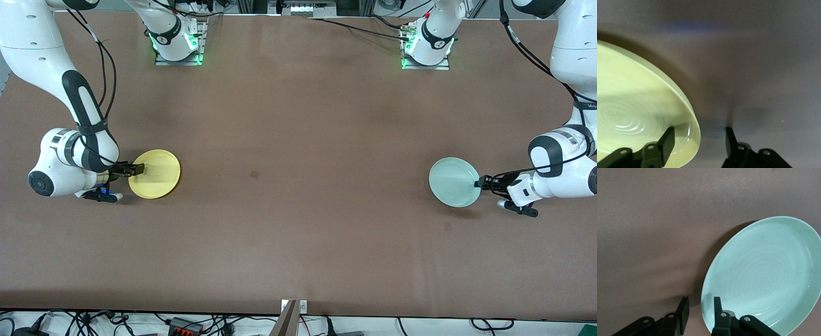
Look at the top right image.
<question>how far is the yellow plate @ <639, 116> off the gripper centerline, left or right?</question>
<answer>I need to move sideways to line up with the yellow plate @ <639, 116>, and the move is 0.061m to the left.</answer>
